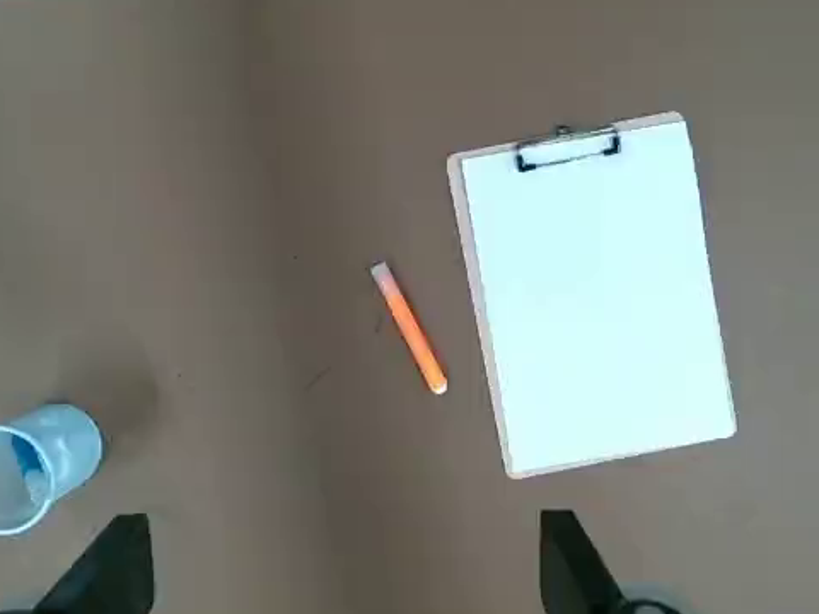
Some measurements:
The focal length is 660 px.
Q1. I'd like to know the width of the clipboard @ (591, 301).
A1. 220 millimetres

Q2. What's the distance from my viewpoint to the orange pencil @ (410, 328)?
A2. 612 millimetres

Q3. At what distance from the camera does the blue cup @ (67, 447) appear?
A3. 566 millimetres

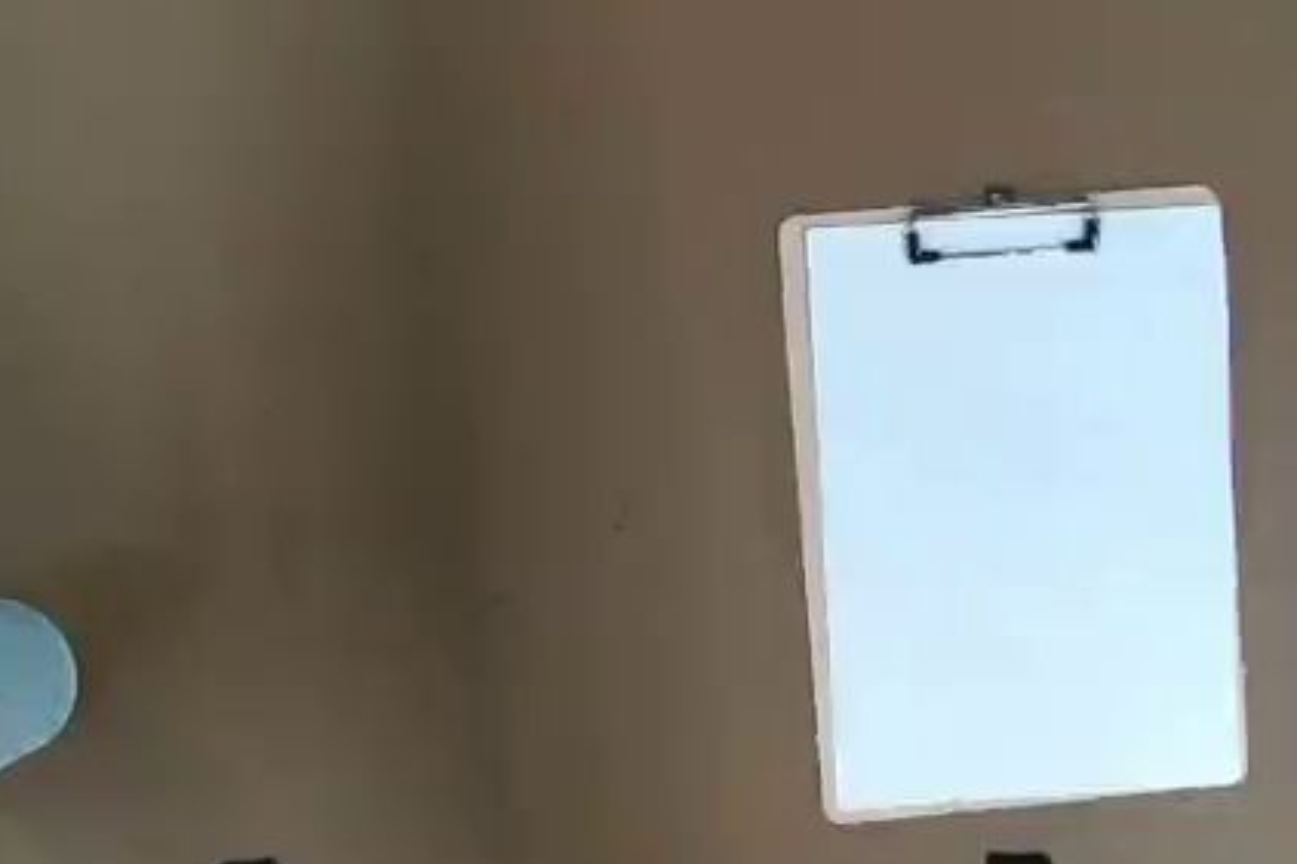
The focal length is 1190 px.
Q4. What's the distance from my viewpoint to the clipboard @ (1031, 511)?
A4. 602 millimetres

